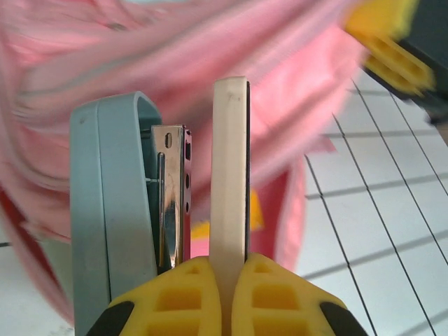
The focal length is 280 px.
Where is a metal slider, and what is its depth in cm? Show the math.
Position in the image: (171, 139)
Endpoints: (159, 196), (189, 195)
Span in pixels = √((189 − 159)² + (196 − 195)²) = 30 px
True span ≈ 1.1 cm
Depth = focal length × true span ÷ span in pixels = 280 × 1.1 ÷ 30 = 10.3 cm
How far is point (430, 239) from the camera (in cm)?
45.3
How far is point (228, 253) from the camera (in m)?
0.083
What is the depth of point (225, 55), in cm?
15.6
